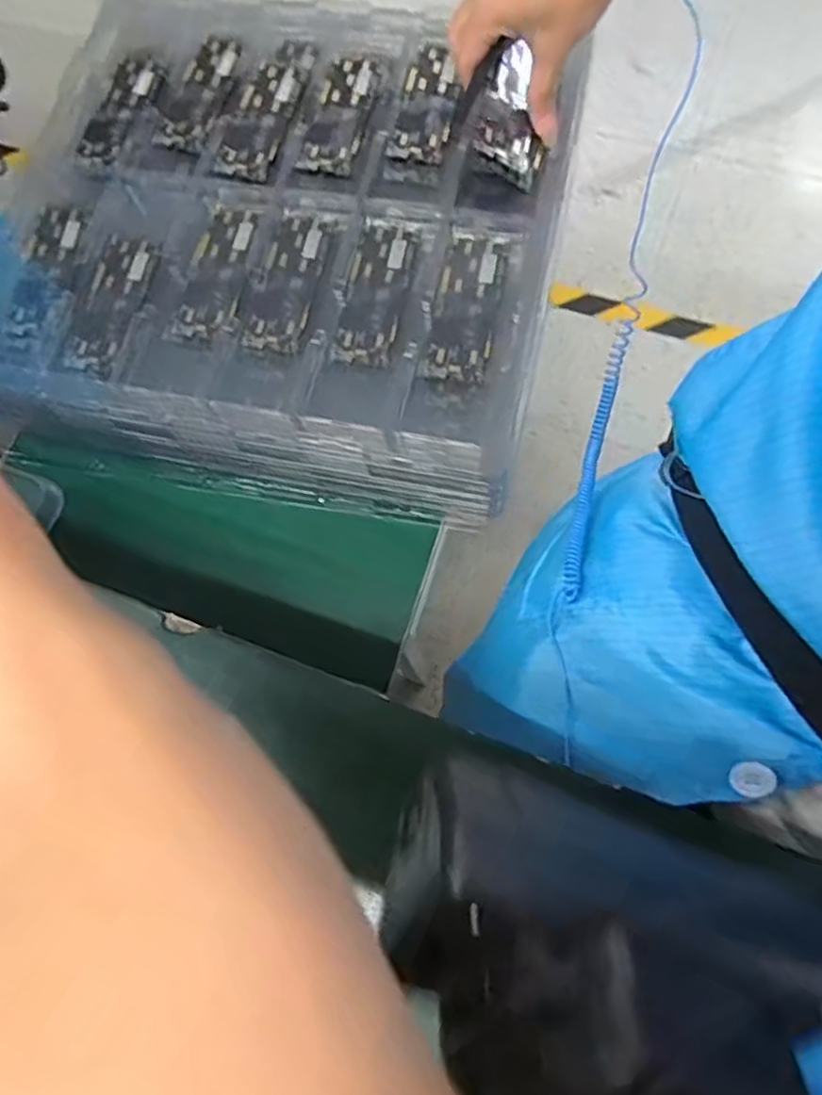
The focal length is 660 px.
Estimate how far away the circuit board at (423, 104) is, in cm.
54.6
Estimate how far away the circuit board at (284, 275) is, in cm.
51.4
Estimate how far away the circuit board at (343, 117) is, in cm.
55.2
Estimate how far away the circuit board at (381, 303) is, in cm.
50.5
